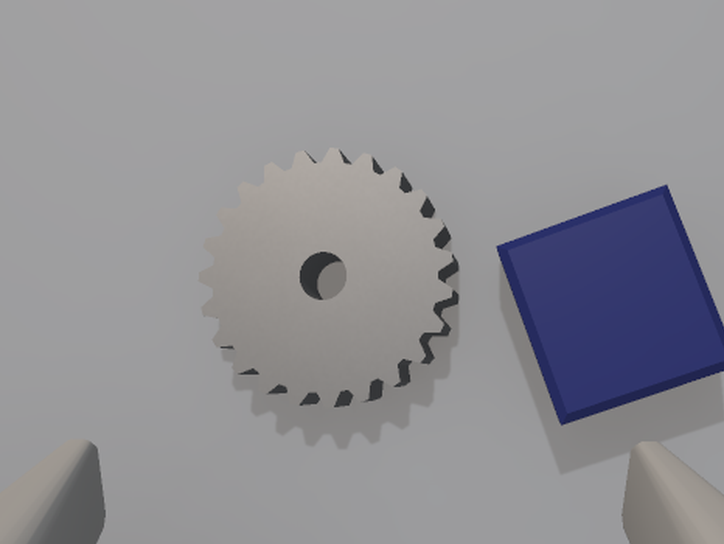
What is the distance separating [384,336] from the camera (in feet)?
0.419

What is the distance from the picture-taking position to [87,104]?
6.05 inches

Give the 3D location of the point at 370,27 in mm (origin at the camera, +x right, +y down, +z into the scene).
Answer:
(1, -40, 145)

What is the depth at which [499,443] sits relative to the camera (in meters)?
0.133

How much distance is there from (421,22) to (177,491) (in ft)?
0.281

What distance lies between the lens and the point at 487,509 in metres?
0.132

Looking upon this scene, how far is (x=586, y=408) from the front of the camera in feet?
0.387

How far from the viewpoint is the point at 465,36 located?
0.142 meters

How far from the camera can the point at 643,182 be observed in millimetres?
134

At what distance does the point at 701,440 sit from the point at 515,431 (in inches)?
1.07

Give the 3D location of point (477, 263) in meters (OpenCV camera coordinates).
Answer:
(0.018, -0.001, 0.137)

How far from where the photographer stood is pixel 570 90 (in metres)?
0.138

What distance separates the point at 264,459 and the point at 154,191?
0.158ft

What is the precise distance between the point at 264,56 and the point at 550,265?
61 millimetres

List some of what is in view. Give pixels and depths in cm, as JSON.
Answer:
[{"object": "block", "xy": [616, 305], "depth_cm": 11.9}, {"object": "gear", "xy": [289, 265], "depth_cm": 13.2}]
